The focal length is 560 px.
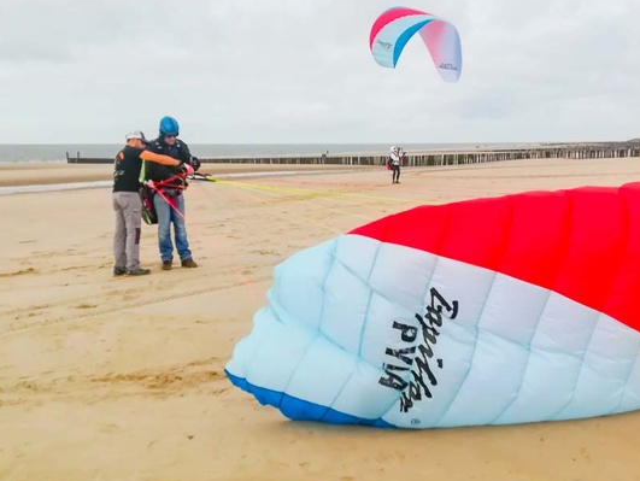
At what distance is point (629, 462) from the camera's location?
2.32 metres

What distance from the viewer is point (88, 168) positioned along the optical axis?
37.0 metres

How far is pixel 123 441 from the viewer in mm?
2759

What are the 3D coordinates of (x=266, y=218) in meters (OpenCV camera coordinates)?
(-1.01, -0.41, 10.83)

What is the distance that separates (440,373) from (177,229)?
479 centimetres

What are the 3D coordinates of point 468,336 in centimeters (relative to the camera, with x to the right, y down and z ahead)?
(73, 47, 266)

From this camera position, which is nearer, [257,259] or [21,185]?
[257,259]

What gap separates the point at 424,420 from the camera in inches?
105

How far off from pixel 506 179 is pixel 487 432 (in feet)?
55.8

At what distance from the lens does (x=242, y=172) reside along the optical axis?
28728 mm

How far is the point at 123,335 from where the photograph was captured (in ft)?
14.3

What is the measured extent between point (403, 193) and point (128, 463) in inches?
499

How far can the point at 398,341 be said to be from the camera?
2.64 m

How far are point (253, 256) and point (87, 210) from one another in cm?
770

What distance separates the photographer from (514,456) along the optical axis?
2418mm

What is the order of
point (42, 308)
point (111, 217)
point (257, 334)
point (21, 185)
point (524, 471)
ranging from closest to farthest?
point (524, 471)
point (257, 334)
point (42, 308)
point (111, 217)
point (21, 185)

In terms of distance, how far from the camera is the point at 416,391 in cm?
264

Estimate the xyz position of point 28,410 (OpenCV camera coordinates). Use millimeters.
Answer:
(-1628, 954, 3181)

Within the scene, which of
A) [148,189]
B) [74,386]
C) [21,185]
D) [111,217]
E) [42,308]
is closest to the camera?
[74,386]

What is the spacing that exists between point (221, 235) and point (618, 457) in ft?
24.4

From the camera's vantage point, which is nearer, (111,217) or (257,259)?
(257,259)

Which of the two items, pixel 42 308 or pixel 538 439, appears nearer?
pixel 538 439

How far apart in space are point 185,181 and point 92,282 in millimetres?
1568
